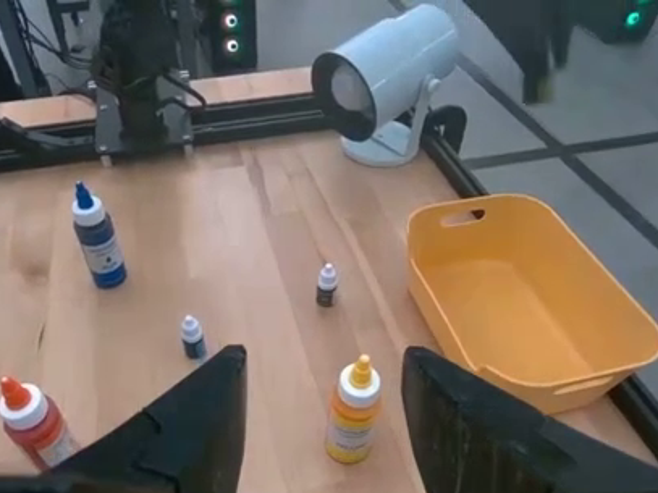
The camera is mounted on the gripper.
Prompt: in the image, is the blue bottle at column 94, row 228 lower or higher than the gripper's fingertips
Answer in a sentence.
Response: In the image, the blue bottle at column 94, row 228 appears higher than the gripper's fingertips.

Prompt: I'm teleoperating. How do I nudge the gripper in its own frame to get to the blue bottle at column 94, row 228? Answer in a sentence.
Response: In the end effector's frame, the offset from the fingertips to the blue bottle at column 94, row 228 is 18.1 centimeters to the left, 6.4 centimeters down and 37.4 centimeters forward.

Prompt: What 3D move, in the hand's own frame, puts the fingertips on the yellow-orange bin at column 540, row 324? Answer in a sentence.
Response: The hand-frame displacement from the fingertips to the yellow-orange bin at column 540, row 324 is 23.5 centimeters to the right, 15.0 centimeters down and 35.2 centimeters forward.

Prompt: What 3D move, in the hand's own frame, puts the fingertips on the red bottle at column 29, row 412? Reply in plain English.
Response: To get to the red bottle at column 29, row 412: 17.1 centimeters to the left, 13.8 centimeters down and 18.9 centimeters forward.

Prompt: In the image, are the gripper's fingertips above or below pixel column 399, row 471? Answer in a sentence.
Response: The gripper's fingertips appear above pixel column 399, row 471 in the image.

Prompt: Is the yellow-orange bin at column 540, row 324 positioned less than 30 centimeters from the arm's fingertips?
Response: no

